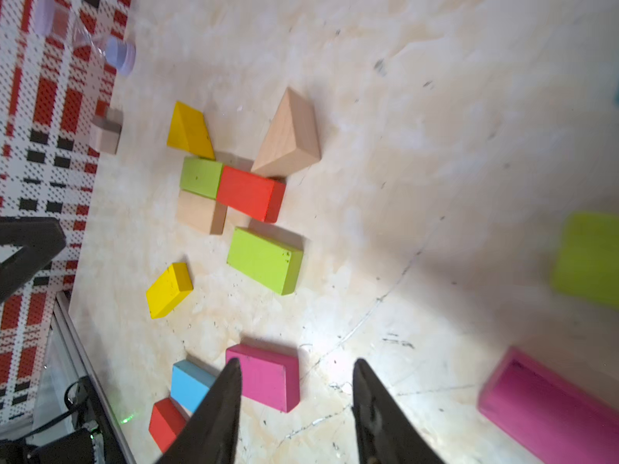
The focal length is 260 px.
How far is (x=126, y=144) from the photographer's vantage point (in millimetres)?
355

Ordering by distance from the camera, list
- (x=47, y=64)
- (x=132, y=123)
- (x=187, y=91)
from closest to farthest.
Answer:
(x=187, y=91) < (x=132, y=123) < (x=47, y=64)

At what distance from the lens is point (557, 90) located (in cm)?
12.1

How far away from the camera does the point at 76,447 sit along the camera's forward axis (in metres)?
0.304

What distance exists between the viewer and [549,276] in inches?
4.70

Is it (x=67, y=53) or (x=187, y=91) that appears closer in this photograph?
(x=187, y=91)

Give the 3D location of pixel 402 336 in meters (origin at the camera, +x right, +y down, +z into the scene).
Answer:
(0.051, 0.054, 0.149)

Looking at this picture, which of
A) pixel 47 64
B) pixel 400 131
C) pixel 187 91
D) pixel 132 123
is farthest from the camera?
pixel 47 64

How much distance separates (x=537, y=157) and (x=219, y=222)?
0.211 meters

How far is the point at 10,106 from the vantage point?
36.2 centimetres

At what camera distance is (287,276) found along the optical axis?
17.8cm

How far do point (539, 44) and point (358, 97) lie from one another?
8.6cm

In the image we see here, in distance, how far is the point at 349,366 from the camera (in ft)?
0.539

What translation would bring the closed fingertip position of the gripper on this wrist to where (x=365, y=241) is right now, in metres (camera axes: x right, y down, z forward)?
(0.040, -0.044, 0.067)

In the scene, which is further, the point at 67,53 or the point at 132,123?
the point at 67,53

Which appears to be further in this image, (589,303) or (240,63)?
(240,63)

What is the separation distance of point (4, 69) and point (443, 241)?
603mm

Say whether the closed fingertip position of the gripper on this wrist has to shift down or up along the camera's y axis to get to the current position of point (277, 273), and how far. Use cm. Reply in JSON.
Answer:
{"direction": "up", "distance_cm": 2.2}

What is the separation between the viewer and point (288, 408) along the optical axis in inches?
6.71

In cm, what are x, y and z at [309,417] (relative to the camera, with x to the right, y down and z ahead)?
(-0.1, 11.6, 17.7)

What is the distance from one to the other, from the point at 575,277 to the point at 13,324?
2.498ft

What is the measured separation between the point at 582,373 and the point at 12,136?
66.3cm

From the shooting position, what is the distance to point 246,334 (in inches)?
8.34

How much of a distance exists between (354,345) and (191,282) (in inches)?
6.82

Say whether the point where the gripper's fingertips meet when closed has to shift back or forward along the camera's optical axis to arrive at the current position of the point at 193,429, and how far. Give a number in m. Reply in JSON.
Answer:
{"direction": "back", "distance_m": 0.030}

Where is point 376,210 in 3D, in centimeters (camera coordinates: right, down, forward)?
(4.0, -1.2, 16.0)

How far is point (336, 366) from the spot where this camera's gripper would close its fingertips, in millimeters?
82
